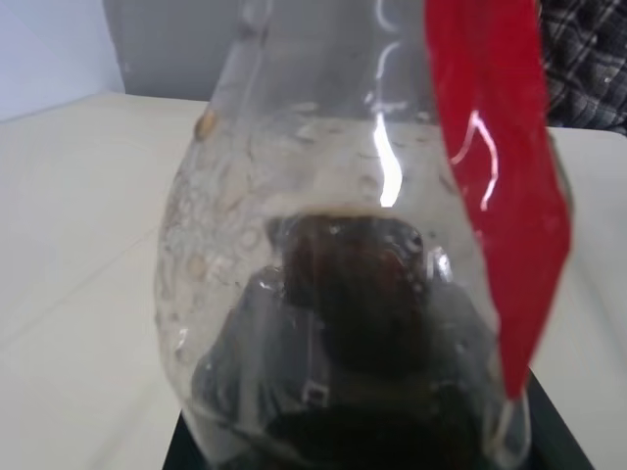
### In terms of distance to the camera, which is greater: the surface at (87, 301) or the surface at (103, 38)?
The surface at (103, 38) is the farther one.

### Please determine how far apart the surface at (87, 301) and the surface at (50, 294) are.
Approximately 2.8cm.

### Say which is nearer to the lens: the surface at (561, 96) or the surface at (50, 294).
The surface at (50, 294) is the nearer one.

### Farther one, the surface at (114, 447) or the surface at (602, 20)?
The surface at (602, 20) sits farther back.

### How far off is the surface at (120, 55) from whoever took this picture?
That's 72.0cm.

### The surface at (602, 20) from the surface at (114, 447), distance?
88.2cm or so.

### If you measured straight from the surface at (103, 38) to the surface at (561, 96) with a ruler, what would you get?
Close to 83.1cm.

